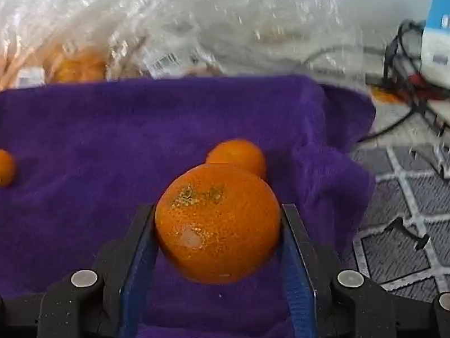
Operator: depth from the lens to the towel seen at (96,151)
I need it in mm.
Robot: 286 mm
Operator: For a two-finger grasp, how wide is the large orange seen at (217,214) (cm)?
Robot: 3.8 cm
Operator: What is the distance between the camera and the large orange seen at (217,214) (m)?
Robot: 0.098 m
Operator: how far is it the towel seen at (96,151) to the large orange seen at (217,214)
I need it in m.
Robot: 0.215 m
